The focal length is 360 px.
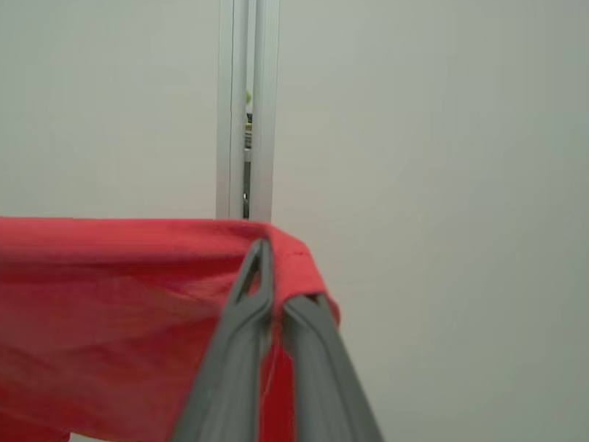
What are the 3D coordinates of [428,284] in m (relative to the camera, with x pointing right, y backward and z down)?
(0.182, -0.489, 0.085)

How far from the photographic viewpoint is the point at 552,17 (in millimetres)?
435

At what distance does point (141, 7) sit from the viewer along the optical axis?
492mm

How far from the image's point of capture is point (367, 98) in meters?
0.473

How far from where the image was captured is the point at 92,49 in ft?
1.652

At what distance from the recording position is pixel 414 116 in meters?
0.469

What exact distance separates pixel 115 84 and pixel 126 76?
0.021m

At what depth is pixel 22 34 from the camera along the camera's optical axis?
51.0 centimetres

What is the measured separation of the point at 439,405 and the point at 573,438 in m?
0.187

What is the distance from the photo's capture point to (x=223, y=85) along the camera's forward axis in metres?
0.491

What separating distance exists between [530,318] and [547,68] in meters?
0.318

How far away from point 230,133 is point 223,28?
139mm

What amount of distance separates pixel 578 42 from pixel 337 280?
416 mm

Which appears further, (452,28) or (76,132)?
(76,132)

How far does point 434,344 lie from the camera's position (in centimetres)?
49.5

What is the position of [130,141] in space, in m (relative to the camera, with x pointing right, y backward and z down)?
(-0.238, -0.511, -0.116)

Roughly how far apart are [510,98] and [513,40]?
0.228 ft

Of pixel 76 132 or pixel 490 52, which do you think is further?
pixel 76 132

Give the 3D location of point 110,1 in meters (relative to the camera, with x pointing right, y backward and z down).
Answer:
(-0.259, -0.494, -0.310)

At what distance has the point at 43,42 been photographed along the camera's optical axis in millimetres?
509
